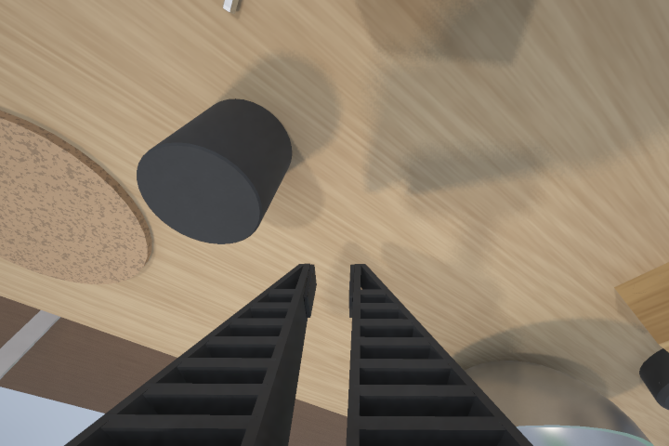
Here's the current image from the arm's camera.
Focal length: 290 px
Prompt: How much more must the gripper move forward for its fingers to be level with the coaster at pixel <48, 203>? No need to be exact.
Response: Approximately 42mm.

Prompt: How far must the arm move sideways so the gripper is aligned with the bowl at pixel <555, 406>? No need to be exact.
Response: My estimate is 112mm right.

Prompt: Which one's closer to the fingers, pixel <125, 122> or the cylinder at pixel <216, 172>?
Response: My pick is the cylinder at pixel <216, 172>.

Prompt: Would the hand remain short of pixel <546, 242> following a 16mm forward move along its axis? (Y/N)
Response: Y

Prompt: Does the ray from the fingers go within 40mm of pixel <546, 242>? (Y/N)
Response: N

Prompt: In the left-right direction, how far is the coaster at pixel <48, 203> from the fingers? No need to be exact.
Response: Around 135mm left.

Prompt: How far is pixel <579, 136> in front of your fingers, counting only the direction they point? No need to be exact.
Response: 32mm ahead.

